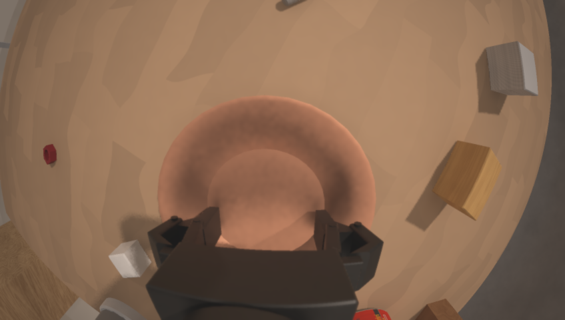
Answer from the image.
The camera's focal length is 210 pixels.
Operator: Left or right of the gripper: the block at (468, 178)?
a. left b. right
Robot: b. right
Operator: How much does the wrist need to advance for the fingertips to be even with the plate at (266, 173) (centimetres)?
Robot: 0.5 cm
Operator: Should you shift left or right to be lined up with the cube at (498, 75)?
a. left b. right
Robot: b. right
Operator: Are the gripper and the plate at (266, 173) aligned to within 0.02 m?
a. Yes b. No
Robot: b. No
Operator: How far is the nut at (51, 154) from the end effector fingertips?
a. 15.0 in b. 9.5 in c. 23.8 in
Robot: b. 9.5 in
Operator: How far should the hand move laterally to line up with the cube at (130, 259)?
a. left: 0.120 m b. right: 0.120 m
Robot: a. left: 0.120 m
